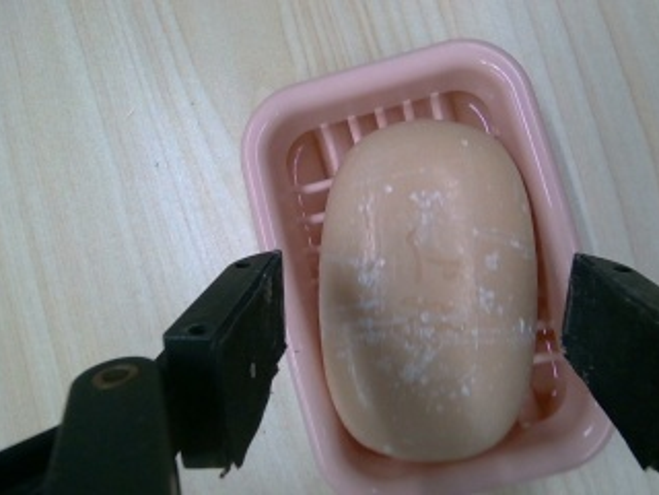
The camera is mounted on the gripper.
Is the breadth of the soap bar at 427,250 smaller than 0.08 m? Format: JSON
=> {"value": true}
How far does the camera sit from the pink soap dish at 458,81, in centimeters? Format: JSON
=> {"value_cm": 12.9}
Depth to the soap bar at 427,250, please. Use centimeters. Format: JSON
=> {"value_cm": 11.3}
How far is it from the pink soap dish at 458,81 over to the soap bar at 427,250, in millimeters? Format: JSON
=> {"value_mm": 52}
